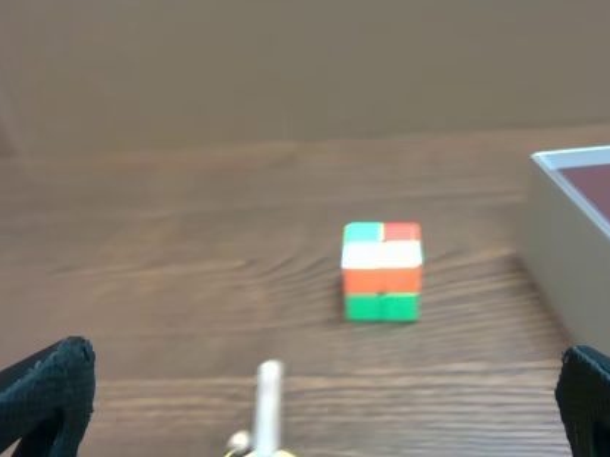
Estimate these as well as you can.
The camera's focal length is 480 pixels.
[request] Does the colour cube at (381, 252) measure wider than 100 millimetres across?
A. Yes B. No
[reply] B
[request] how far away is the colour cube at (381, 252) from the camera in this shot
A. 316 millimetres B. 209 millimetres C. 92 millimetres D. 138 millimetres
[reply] A
